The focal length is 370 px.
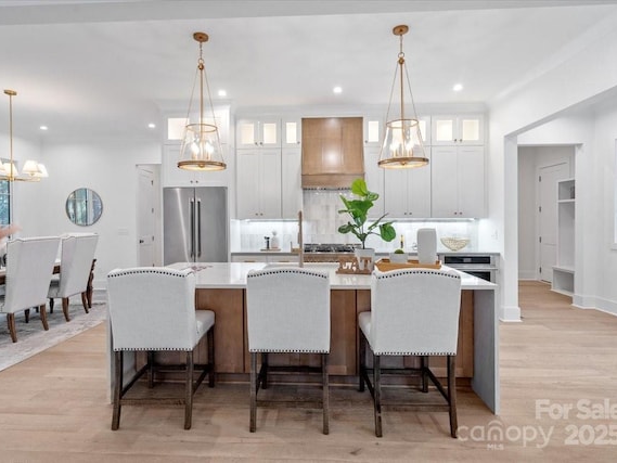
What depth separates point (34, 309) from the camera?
541cm

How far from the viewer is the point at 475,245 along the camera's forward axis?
5.53 meters

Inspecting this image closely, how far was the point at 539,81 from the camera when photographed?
412 cm

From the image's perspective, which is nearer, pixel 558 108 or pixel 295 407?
pixel 295 407

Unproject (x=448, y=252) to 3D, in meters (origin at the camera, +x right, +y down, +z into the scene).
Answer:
(1.85, 0.27, 4.93)

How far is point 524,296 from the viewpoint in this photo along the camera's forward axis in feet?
20.9

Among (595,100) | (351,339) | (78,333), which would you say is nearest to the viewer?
(351,339)

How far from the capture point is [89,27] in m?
3.02

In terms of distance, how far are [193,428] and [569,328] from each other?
4448 millimetres

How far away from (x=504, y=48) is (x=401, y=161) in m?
1.72

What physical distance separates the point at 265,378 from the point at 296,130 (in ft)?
11.9

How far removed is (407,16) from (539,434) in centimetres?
306

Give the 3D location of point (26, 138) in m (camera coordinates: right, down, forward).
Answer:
(-5.08, -1.68, 6.53)

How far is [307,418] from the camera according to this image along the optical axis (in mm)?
2444

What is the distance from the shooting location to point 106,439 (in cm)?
219

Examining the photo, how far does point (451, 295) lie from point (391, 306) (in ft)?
1.14

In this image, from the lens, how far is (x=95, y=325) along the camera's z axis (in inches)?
178

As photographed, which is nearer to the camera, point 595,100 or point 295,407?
point 295,407

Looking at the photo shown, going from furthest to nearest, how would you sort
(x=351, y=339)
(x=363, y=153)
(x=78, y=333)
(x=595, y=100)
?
(x=363, y=153)
(x=78, y=333)
(x=595, y=100)
(x=351, y=339)

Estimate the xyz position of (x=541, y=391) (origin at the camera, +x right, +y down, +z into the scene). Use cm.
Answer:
(176, 121, 282)

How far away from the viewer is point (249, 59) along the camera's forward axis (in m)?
3.68

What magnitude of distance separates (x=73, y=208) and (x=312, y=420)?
6567mm

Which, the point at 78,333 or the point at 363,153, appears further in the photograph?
the point at 363,153
